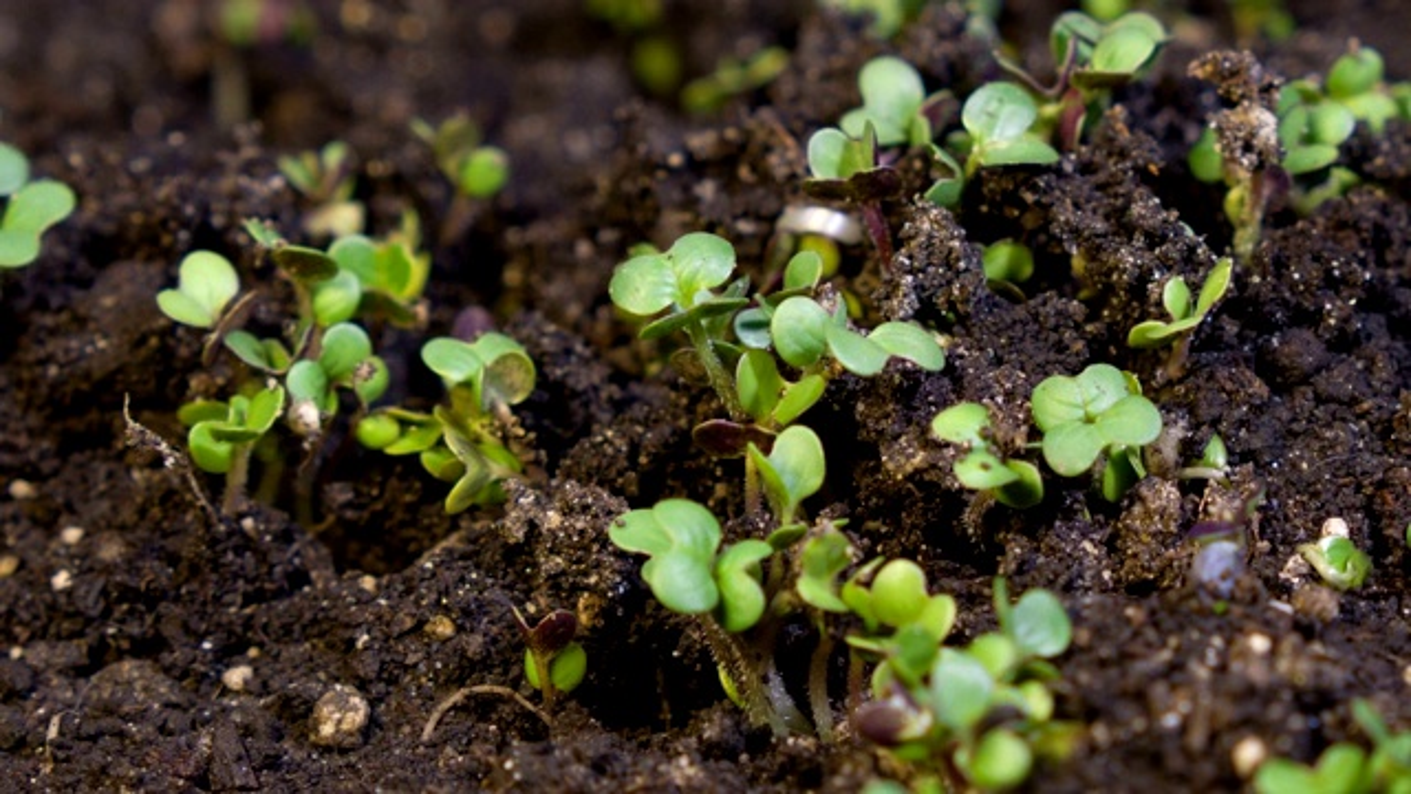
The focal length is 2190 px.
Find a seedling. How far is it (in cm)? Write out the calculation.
Location: (711, 596)
Edge pixels: (655, 506), (794, 726)
Size in the image = √((794 − 655)² + (726 − 506)²) = 260 px
Physical size ≈ 2.2 cm
Depth = focal length × physical size / size in the image = 2190 × 2.2 / 260 = 18.5 cm
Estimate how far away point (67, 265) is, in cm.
25.3
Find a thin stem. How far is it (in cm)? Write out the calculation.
Location: (755, 680)
Edge pixels: (704, 616), (794, 731)
Size in the image = √((794 − 704)² + (731 − 616)²) = 146 px
Physical size ≈ 1.3 cm
Depth = focal length × physical size / size in the image = 2190 × 1.3 / 146 = 19.5 cm
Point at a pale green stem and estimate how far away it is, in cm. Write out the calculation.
Location: (715, 371)
Edge pixels: (691, 323), (741, 420)
Size in the image = √((741 − 691)² + (420 − 323)²) = 109 px
Physical size ≈ 1.1 cm
Depth = focal length × physical size / size in the image = 2190 × 1.1 / 109 = 22.1 cm
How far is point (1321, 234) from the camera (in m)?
0.229
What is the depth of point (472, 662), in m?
0.214
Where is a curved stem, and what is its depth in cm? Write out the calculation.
Location: (821, 684)
Edge pixels: (821, 620), (823, 739)
Size in the image = √((823 − 821)² + (739 − 620)²) = 119 px
Physical size ≈ 1.1 cm
Depth = focal length × physical size / size in the image = 2190 × 1.1 / 119 = 20.2 cm
